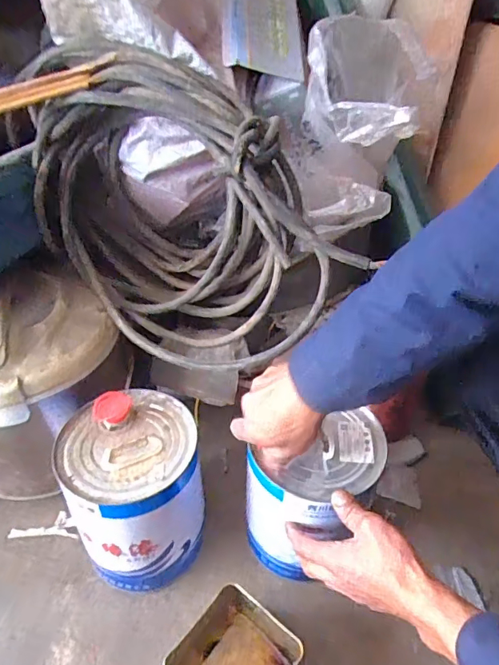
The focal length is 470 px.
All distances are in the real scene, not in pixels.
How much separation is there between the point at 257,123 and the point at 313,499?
44.7cm

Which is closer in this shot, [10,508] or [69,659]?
[69,659]

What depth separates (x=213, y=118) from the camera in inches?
23.34

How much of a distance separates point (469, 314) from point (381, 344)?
64 mm

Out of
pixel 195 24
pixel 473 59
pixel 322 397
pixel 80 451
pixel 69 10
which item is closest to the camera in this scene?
pixel 322 397

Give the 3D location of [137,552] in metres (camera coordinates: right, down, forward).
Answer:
(-0.134, 0.264, 0.564)

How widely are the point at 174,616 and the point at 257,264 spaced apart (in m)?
0.482

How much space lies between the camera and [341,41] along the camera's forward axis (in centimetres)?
61.4

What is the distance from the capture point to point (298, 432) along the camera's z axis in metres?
0.437

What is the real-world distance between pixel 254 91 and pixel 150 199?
231 millimetres

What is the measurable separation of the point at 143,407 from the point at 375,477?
29.9 cm

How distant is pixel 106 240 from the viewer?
776 millimetres

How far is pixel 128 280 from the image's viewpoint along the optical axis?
0.791m

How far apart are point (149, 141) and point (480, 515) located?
30.02 inches

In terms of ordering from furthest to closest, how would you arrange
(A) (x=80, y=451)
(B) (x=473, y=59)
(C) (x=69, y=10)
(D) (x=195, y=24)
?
1. (B) (x=473, y=59)
2. (D) (x=195, y=24)
3. (C) (x=69, y=10)
4. (A) (x=80, y=451)

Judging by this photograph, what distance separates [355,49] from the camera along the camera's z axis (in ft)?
2.083

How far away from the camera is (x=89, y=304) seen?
0.675m

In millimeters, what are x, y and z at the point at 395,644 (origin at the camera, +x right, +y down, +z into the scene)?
(182, 389, 587)

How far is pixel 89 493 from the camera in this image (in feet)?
1.669

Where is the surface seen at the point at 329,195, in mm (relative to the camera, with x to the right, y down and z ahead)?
(106, -181, 622)

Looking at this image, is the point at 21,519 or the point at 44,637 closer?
the point at 44,637

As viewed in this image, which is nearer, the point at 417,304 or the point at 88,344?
the point at 417,304

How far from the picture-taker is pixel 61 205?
701 mm
